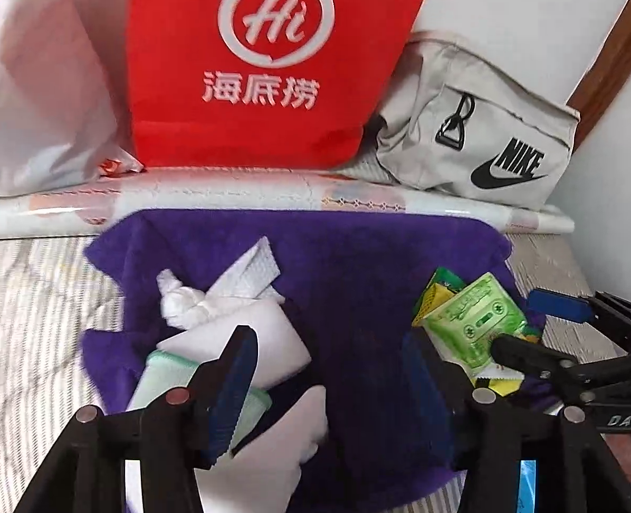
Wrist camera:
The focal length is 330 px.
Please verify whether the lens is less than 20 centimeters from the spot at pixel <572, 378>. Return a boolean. true
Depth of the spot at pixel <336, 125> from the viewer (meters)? 0.289 meters
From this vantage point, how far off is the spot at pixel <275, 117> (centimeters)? 26.6 centimeters
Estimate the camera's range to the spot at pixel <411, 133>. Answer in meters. 0.320 meters
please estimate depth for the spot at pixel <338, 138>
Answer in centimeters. 30.4 centimeters
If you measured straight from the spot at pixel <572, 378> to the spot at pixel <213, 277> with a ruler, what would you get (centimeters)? 23.1 centimeters
